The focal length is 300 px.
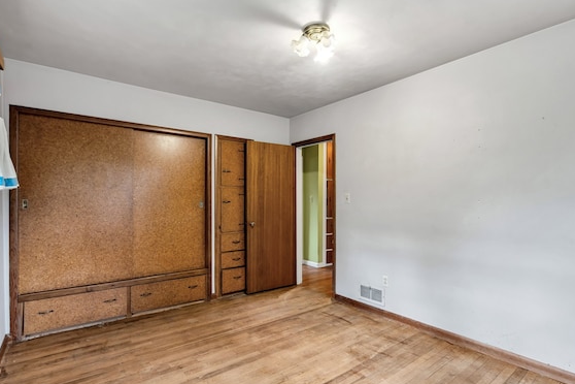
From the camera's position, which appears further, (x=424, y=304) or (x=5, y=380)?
(x=424, y=304)

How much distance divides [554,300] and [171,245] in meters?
3.58

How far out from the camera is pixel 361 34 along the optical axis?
7.35 feet

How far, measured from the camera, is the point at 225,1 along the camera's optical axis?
1871mm

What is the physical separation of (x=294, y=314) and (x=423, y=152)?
2188 mm

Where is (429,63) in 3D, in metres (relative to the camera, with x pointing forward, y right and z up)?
(2.73, 1.31, 1.18)

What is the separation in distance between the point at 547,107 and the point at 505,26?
67cm

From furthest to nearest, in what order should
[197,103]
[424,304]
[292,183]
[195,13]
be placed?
[292,183]
[197,103]
[424,304]
[195,13]

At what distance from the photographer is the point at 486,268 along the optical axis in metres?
2.46

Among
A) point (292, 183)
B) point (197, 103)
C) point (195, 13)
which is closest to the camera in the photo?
point (195, 13)

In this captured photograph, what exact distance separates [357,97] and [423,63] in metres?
0.93

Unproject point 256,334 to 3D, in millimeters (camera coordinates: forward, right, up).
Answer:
(2761, -296, -1341)

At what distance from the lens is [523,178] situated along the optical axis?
2282mm

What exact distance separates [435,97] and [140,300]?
146 inches

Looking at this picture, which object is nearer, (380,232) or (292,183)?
(380,232)

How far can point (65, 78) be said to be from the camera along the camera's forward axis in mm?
2906

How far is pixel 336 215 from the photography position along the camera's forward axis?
3.81 meters

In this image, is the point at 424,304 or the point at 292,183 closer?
the point at 424,304

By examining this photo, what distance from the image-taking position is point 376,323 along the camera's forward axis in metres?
3.03

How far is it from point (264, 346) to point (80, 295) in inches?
74.8

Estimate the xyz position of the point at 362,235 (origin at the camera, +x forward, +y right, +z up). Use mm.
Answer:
(3487, 884, -519)

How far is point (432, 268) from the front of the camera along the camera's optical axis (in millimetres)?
2821

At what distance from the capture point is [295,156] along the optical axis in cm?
448
